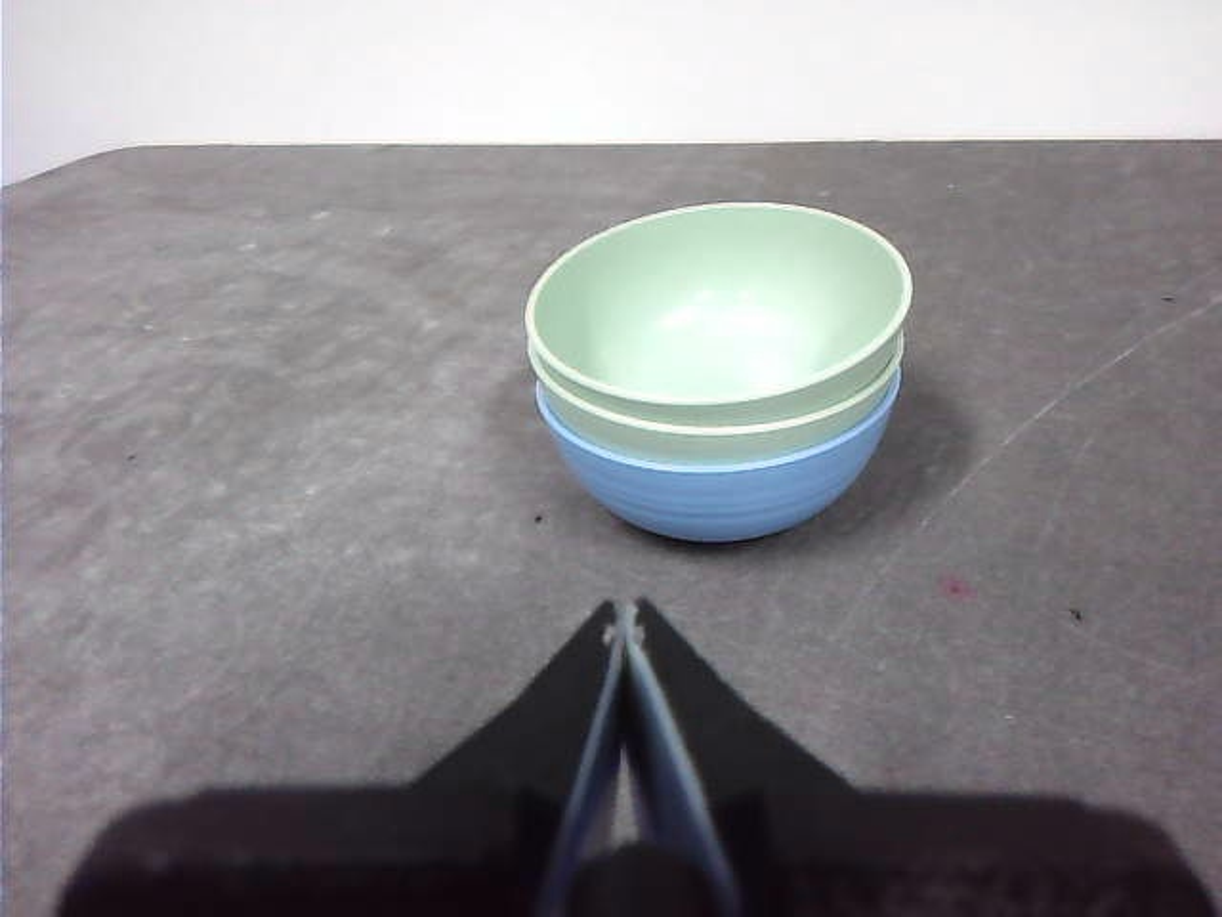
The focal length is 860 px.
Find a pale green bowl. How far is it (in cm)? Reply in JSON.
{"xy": [634, 438], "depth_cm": 27.3}
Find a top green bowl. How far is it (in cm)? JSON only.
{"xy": [711, 314], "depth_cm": 36.2}
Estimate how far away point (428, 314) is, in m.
0.524
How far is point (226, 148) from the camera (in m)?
0.916
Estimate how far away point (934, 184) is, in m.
0.610
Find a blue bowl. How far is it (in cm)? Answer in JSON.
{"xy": [736, 501], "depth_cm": 28.2}
